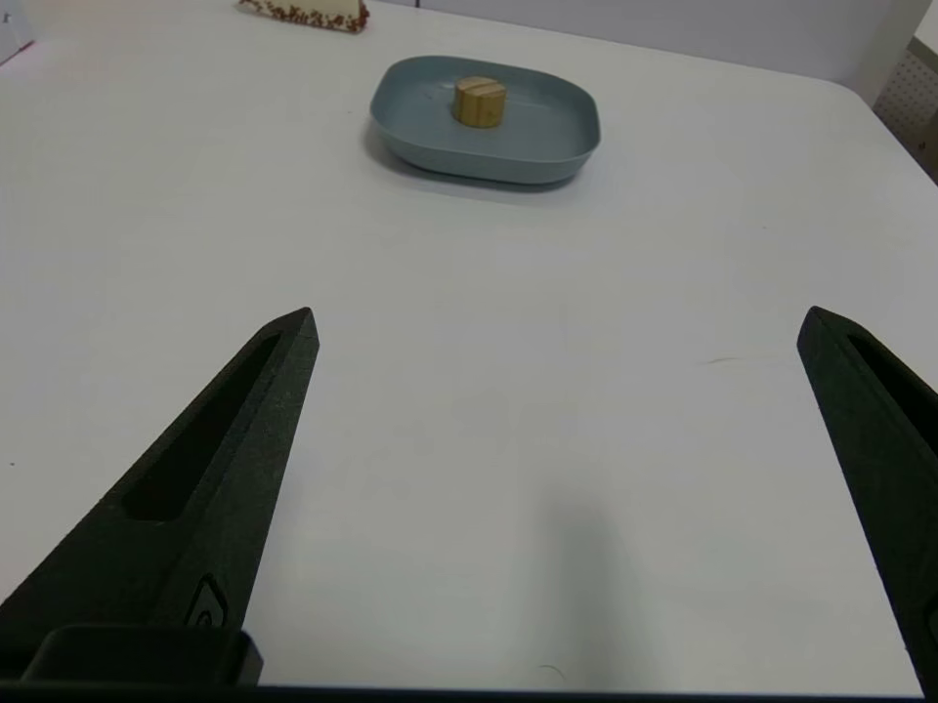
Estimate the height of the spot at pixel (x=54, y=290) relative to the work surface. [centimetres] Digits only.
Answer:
0.0
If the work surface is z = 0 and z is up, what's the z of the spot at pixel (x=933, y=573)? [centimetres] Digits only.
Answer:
11.6
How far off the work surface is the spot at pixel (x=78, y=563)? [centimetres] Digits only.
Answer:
11.4
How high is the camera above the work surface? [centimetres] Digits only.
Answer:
18.2
